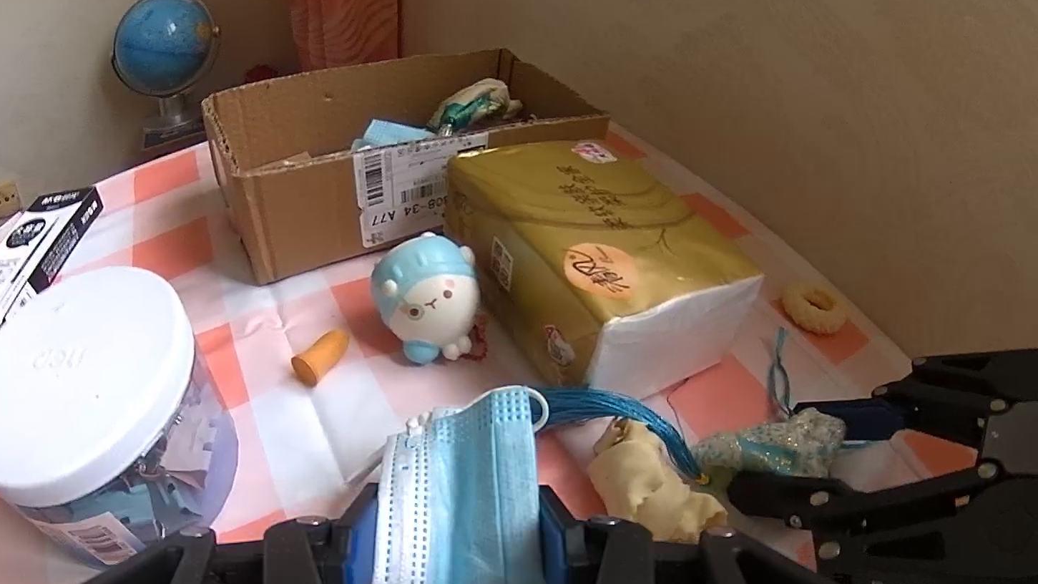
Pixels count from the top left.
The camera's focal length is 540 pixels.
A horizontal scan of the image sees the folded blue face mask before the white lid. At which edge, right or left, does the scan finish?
Left.
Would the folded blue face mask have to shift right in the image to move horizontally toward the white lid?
No.
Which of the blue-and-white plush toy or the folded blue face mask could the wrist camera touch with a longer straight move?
The blue-and-white plush toy.
